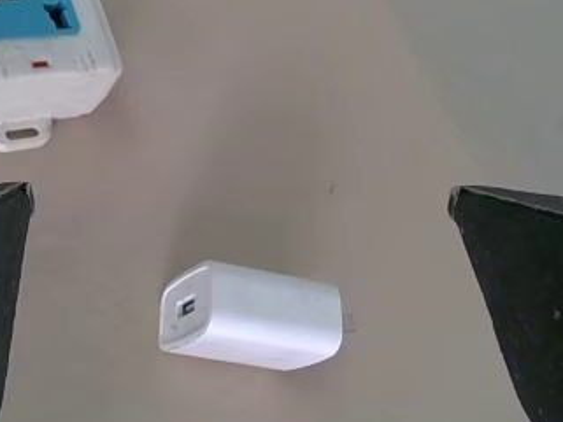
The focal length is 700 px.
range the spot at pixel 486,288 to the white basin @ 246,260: Not in the image.
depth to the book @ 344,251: No book in view.
